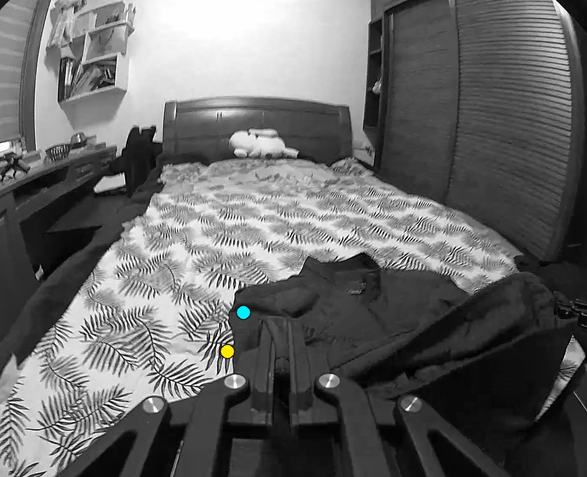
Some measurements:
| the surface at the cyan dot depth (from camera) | 15.8 inches |
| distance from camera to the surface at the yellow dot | 14.2 inches |
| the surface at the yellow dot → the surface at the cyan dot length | 2.7 inches |
